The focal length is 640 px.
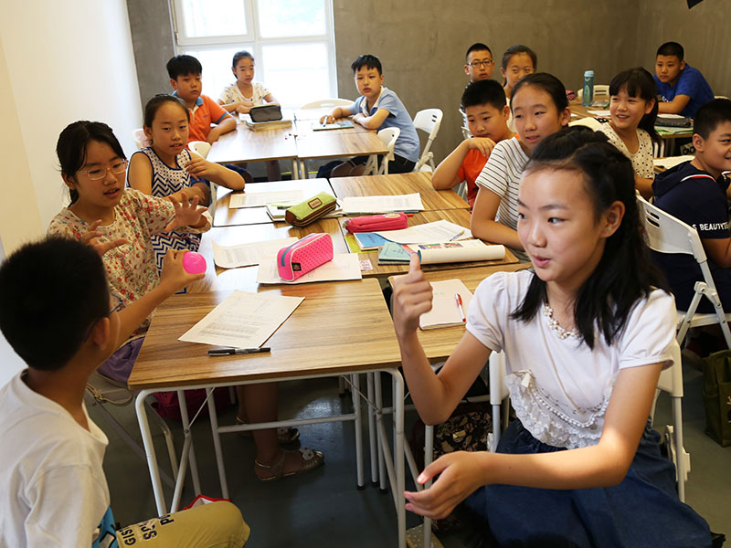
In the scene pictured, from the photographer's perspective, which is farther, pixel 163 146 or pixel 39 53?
pixel 39 53

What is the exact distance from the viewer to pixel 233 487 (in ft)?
7.25

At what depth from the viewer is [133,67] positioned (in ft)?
19.9

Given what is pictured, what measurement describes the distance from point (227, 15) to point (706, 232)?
17.6 feet

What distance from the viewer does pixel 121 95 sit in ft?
18.0

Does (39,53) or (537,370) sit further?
(39,53)

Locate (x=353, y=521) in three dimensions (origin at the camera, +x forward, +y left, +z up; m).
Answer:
(2.04, 0.04, -0.79)

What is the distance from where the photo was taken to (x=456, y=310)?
69.9 inches

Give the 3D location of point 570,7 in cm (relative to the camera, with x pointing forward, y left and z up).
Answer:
(644, -208, 269)

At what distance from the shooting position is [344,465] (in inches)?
91.1

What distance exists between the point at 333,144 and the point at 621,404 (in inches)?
125

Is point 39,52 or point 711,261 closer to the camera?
point 711,261

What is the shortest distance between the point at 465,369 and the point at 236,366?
55cm

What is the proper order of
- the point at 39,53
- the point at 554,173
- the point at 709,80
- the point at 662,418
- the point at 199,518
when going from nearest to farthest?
the point at 554,173, the point at 199,518, the point at 662,418, the point at 39,53, the point at 709,80

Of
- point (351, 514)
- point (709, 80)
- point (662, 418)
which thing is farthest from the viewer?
point (709, 80)

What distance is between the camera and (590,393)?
4.17 feet

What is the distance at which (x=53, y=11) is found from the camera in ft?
13.3

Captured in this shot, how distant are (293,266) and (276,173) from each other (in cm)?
308

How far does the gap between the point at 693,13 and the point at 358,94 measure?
122 inches

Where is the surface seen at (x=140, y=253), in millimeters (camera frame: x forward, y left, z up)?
(2268, 802, 73)

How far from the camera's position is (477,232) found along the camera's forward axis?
2.32m

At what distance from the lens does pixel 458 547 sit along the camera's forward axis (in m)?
1.90

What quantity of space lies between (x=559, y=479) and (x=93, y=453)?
2.66 ft
